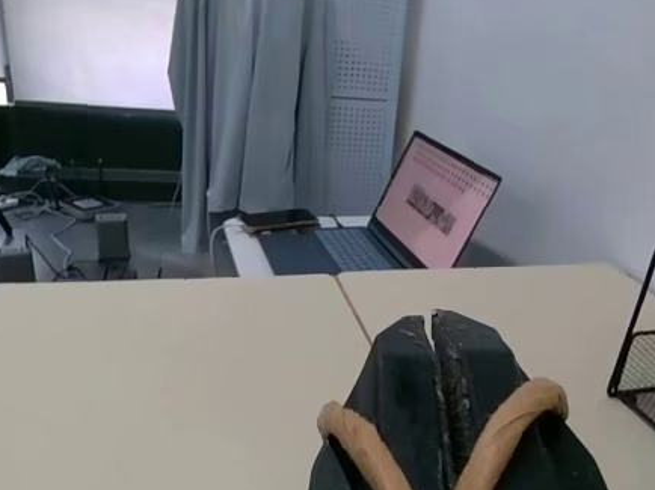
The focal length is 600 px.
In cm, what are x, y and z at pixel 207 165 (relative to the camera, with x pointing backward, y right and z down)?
(-158.8, -30.9, -20.7)

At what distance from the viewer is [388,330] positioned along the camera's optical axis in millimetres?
87

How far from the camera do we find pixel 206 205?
1617mm

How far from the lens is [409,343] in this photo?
8.0 cm

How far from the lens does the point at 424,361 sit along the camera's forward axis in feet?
0.248

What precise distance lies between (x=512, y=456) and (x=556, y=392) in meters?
0.011

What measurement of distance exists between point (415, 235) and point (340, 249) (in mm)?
167

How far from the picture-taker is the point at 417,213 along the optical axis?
1.209 metres

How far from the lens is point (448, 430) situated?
0.068 m

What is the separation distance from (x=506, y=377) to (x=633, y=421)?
50.7 cm

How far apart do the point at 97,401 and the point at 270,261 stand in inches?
27.89

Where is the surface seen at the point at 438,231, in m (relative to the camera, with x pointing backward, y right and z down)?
(-1.104, 0.209, -0.025)

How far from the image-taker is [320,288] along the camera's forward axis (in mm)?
704

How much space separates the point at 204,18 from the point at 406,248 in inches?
29.50

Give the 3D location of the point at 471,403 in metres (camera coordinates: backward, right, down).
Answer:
(-0.069, 0.017, 0.019)

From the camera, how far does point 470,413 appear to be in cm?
6.7

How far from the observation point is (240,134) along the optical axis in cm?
152.4
